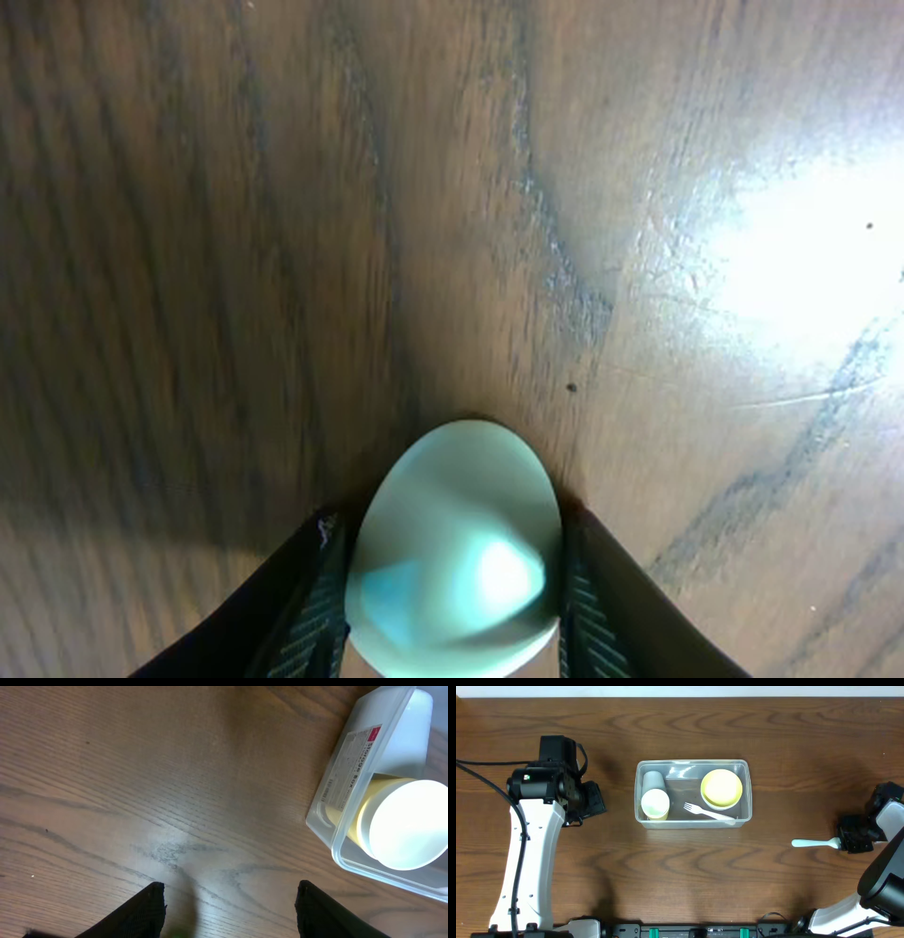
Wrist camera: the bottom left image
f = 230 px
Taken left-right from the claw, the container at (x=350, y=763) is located 12.1 centimetres right.
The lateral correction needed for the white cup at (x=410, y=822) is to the right.
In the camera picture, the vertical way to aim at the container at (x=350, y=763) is up.
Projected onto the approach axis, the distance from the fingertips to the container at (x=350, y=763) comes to 14.6 centimetres.
